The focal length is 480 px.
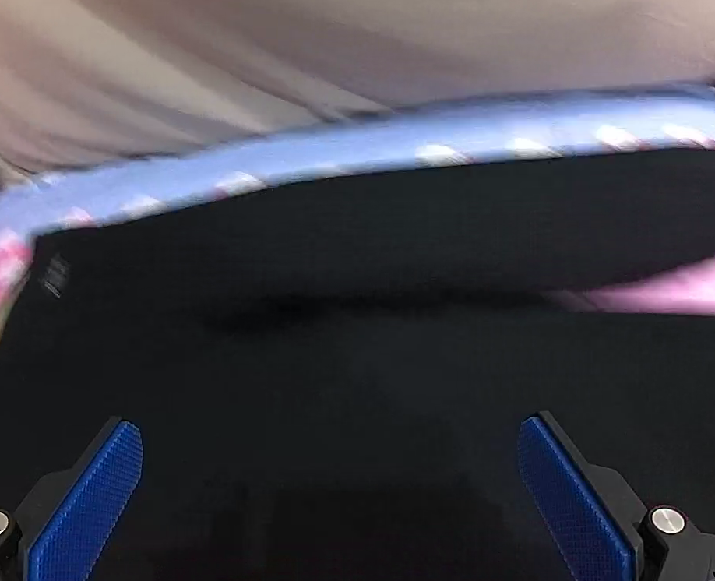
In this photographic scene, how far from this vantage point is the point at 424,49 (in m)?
0.381

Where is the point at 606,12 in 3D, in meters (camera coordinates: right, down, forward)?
(0.227, -0.246, 0.337)

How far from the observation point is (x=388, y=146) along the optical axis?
0.450 metres

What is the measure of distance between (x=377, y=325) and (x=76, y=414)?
183 millimetres

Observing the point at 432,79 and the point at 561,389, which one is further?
the point at 432,79

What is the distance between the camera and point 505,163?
316 millimetres

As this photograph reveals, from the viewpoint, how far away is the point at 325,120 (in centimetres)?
48.0

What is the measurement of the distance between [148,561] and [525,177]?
314 mm

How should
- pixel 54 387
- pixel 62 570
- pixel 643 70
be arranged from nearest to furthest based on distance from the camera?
pixel 62 570
pixel 54 387
pixel 643 70

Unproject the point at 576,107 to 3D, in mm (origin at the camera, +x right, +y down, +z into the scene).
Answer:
(237, -194, 452)

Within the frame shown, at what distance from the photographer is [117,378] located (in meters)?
0.254

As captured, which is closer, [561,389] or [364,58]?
[561,389]

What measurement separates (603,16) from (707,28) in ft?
0.483

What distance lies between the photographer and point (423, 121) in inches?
18.50

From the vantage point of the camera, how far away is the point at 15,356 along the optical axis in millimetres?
276

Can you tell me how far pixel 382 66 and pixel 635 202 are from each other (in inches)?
9.95

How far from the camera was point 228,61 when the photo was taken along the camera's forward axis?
1.326 feet

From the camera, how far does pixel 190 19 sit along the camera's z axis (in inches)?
14.00

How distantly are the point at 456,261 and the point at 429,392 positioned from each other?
0.080 m

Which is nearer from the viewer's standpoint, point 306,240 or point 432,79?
point 306,240

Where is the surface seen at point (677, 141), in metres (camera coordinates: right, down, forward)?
(0.324, -0.148, 0.390)

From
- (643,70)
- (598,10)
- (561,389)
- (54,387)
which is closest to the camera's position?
(561,389)

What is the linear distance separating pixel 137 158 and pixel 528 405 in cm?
50.3
